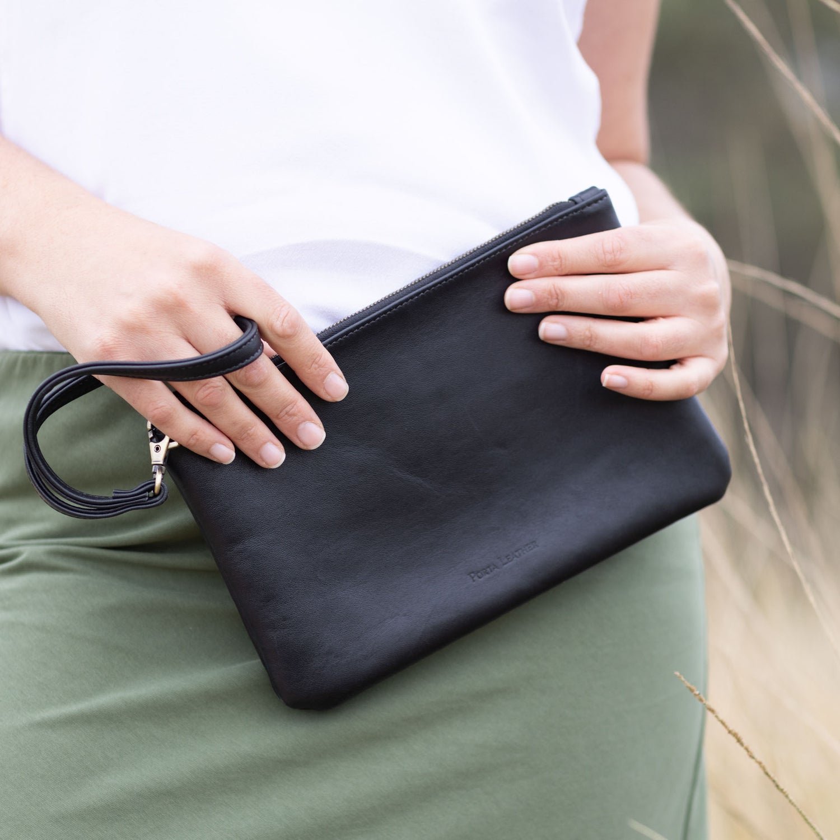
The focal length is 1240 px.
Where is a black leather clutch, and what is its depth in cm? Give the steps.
Location: (423, 475)
Edge pixels: (55, 505), (695, 399)
Span in the image = sqrt((695 - 55)^2 + (505 - 399)^2) = 649 px
Real span ≈ 29.2 cm
Depth = focal length * real span / span in the image = 1240 * 29.2 / 649 = 55.8 cm
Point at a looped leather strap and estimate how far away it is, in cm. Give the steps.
Location: (87, 384)
Edge pixels: (33, 483), (250, 320)
Span in the image = sqrt((250 - 33)^2 + (483 - 320)^2) = 271 px
Real span ≈ 11.3 cm
Depth = focal length * real span / span in the image = 1240 * 11.3 / 271 = 51.7 cm
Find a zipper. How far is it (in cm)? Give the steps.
Location: (461, 257)
Edge pixels: (317, 335), (597, 189)
Span in the image = sqrt((597 - 317)^2 + (335 - 189)^2) = 316 px
Real span ≈ 14.5 cm
Depth = focal length * real span / span in the image = 1240 * 14.5 / 316 = 56.9 cm
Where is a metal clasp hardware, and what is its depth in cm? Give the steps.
Location: (159, 453)
Edge pixels: (150, 420), (159, 491)
Span in the image = sqrt((159 - 150)^2 + (491 - 420)^2) = 72 px
Real span ≈ 3.0 cm
Depth = focal length * real span / span in the image = 1240 * 3.0 / 72 = 51.7 cm
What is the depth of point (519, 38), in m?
0.617
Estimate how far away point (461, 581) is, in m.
0.564
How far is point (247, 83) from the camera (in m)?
0.544
